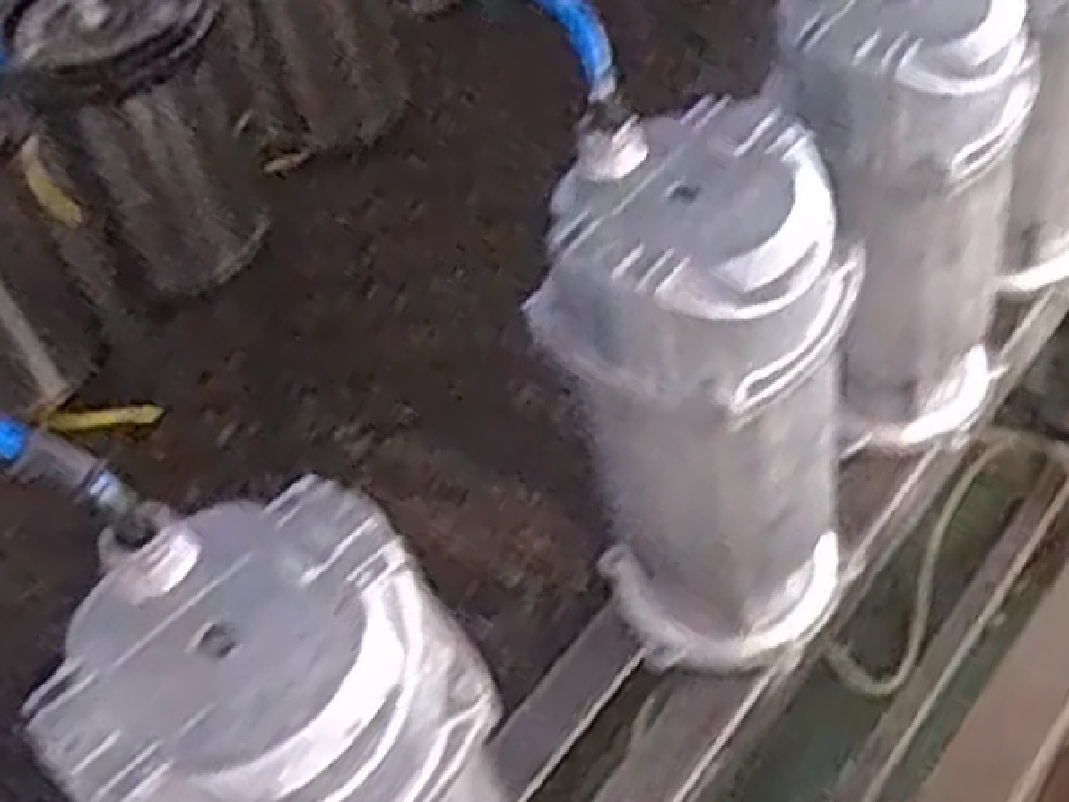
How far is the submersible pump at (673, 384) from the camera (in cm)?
67.3
